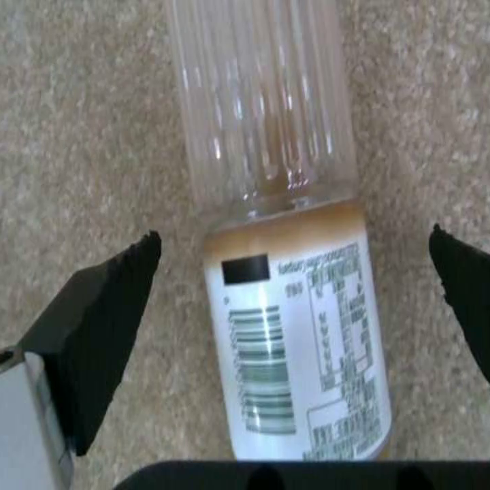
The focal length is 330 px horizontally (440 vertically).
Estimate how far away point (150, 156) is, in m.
0.151
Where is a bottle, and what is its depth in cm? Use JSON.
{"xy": [316, 339], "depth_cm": 8.8}
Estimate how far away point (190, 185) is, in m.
0.148
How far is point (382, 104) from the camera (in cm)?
13.1
